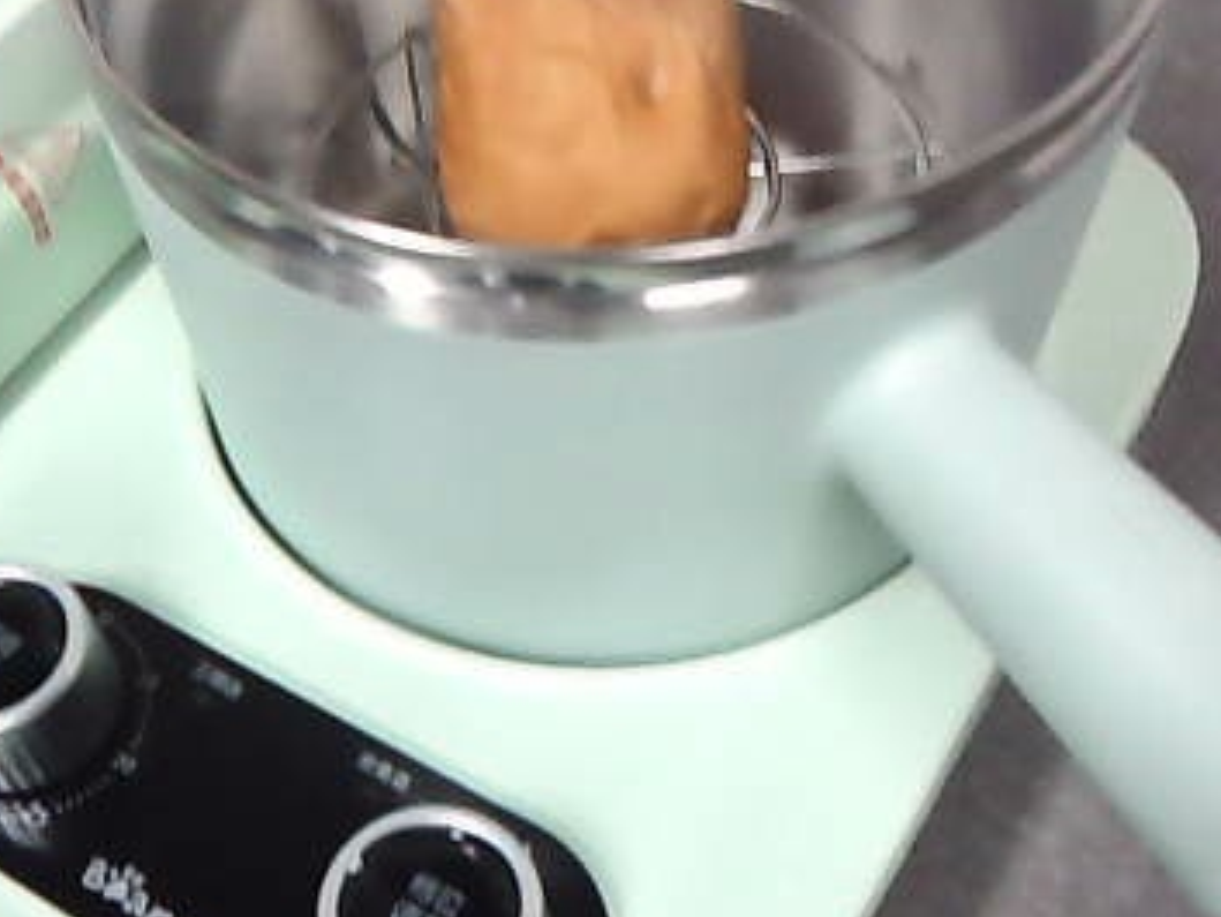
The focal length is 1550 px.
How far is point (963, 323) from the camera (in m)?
0.205
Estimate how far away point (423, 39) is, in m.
0.286
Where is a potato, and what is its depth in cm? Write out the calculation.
Pixel: (582, 70)
Edges: (435, 51), (739, 34)
Size in pixels = √((739 − 435)² + (51 − 34)²) = 304 px
Actual size ≈ 4.6 cm
Depth = focal length × actual size / size in pixels = 1550 × 4.6 / 304 = 23.5 cm
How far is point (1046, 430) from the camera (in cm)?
19.8
